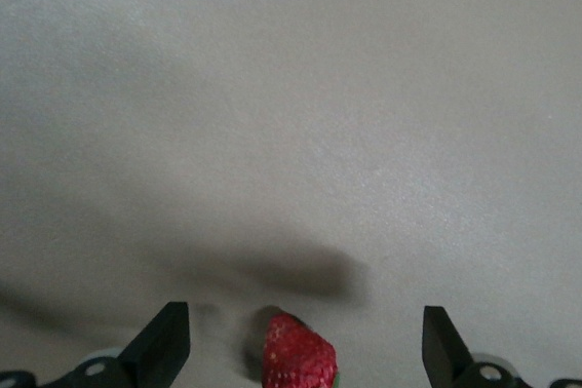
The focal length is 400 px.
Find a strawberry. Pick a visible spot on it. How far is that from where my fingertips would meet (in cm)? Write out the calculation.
Where the fingertips would meet: pixel (306, 328), depth ≈ 16.4 cm
Strawberry: pixel (300, 365), depth ≈ 14.9 cm
Ahead = object depth − fingertip depth = 14.9 − 16.4 = -1.5 cm
Right of the fingertips ≈ -0.1 cm
Down from the fingertips ≈ 0.8 cm
Straight-line distance = √(ahead² + right² + down²) = √((-1.5)² + (-0.1)² + 0.8²) = 1.7 cm
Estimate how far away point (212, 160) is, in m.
0.153
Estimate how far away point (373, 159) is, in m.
0.170
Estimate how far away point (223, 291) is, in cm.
15.9
